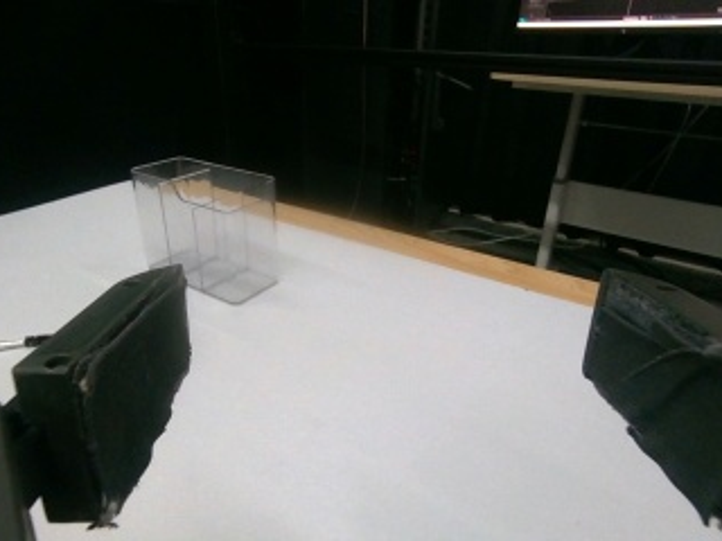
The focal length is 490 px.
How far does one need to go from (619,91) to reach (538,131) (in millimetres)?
974

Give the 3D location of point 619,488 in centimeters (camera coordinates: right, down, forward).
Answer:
(13.8, 11.6, 26.7)

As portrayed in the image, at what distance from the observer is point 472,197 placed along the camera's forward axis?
222.0 centimetres

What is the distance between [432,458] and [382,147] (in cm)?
144.5

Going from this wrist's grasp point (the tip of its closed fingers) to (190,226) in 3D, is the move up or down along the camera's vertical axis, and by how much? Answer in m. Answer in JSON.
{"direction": "up", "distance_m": 0.044}

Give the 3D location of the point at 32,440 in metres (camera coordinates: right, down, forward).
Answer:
(-0.043, 0.022, 0.062)

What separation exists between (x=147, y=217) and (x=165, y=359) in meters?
0.399

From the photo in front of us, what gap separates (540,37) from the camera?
153.2 cm

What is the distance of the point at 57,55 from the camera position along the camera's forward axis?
1.138 meters

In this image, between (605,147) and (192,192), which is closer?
(192,192)

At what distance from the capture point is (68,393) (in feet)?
0.200

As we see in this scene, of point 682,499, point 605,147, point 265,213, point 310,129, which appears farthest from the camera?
point 605,147

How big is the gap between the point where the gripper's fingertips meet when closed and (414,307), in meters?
0.321

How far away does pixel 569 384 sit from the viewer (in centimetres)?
34.3

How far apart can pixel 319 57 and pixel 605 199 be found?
40.06 inches

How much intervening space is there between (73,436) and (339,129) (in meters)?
1.576

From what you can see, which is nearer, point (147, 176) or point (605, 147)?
point (147, 176)

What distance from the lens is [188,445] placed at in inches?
11.03

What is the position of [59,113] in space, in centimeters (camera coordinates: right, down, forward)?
(-75.4, -39.3, 118.4)

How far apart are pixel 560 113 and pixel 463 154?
399 millimetres

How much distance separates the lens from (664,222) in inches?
60.07

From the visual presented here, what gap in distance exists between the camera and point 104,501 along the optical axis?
0.222 feet

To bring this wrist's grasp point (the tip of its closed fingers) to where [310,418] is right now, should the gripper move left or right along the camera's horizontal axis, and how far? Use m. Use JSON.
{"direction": "left", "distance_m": 0.035}

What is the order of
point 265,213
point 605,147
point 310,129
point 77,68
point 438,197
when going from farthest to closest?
point 438,197
point 605,147
point 310,129
point 77,68
point 265,213

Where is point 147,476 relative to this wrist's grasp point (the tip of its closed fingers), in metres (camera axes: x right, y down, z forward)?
(-0.119, 0.105, 0.146)

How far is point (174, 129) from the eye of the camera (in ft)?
4.938

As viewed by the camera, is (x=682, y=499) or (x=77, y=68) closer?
(x=682, y=499)
